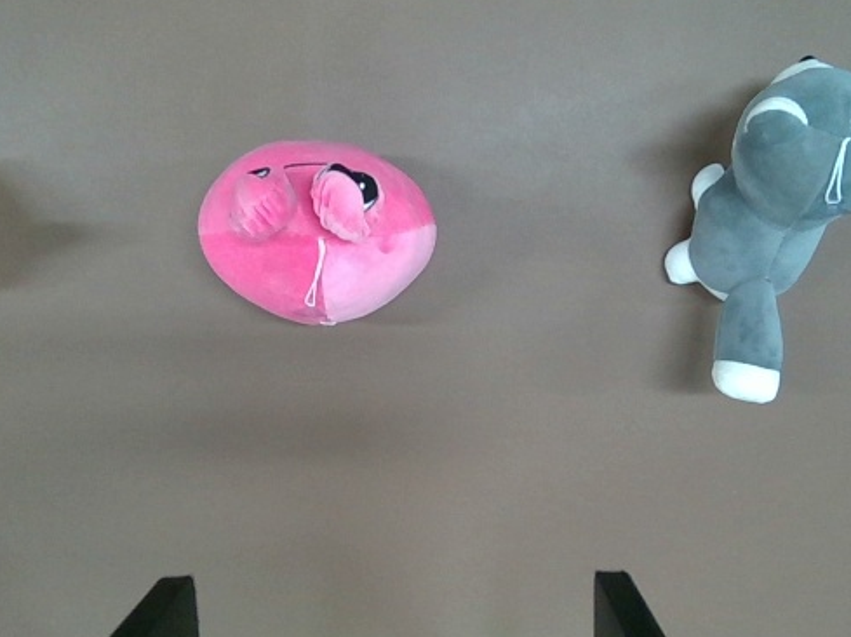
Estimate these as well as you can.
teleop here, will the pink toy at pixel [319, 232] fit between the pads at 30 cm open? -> yes
